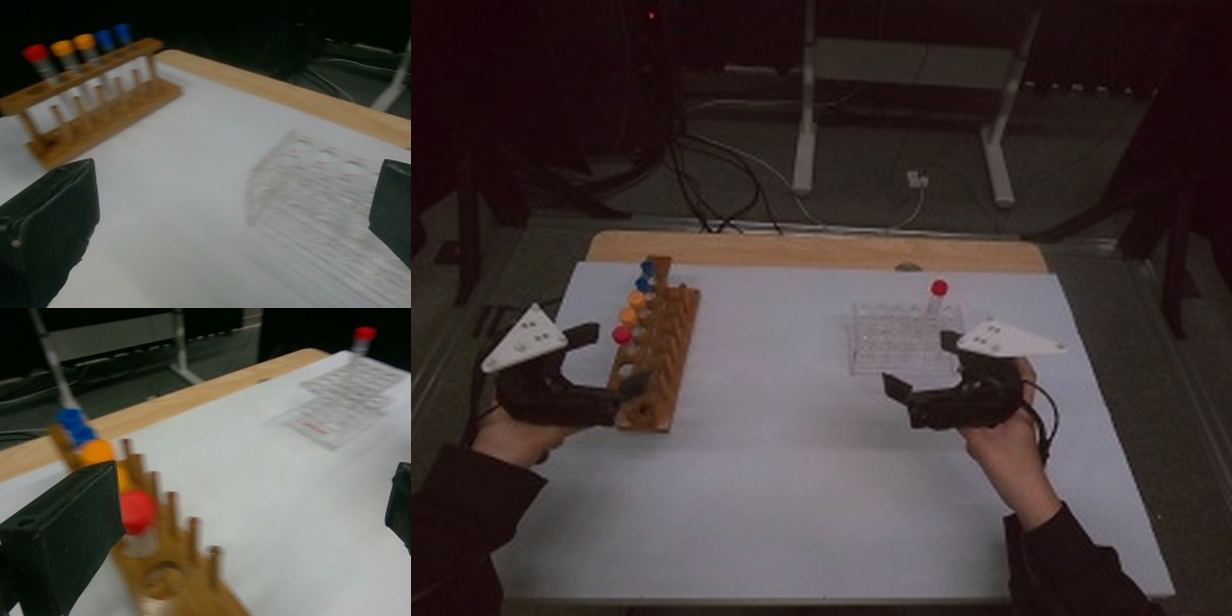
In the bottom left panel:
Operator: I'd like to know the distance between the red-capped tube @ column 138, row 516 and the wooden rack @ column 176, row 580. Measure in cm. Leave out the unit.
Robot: 11.2
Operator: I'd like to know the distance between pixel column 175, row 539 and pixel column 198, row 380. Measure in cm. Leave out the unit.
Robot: 168.6
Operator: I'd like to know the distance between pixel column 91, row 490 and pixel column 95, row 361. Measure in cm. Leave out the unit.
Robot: 224.7
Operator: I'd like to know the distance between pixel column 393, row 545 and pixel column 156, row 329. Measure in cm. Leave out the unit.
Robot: 179.3
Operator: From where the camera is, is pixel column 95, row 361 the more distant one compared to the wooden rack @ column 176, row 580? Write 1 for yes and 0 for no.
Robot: 1
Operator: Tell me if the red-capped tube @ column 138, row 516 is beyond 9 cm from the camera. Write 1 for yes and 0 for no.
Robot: 1
